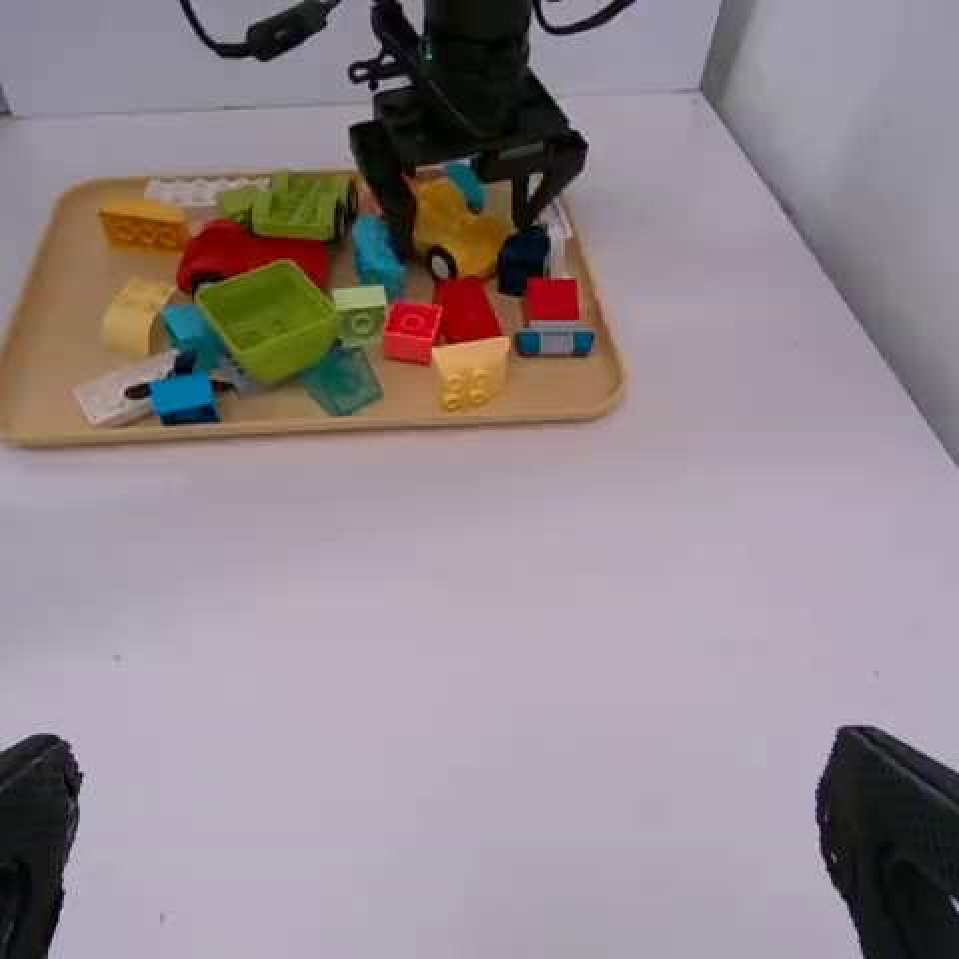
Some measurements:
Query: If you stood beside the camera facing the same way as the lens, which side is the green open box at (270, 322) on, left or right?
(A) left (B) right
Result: A
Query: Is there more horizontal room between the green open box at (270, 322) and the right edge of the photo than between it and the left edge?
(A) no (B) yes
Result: B
